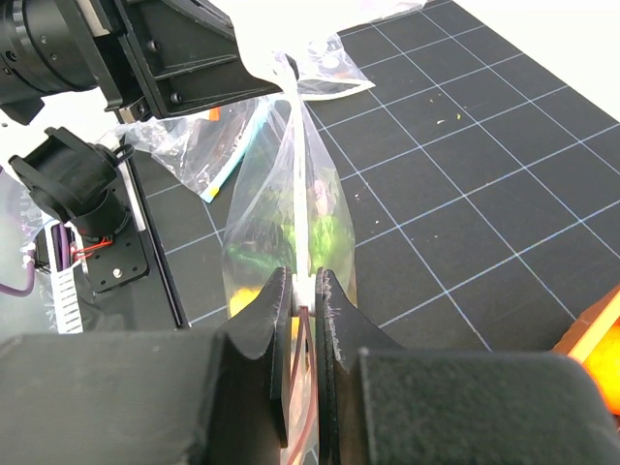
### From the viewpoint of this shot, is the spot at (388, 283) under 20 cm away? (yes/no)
No.

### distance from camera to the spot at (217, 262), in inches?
19 in.

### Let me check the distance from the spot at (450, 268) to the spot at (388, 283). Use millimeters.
80 mm.

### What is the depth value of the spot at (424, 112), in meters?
0.61 m.

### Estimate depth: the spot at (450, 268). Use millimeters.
465 mm.

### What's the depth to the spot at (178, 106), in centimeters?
23 cm.

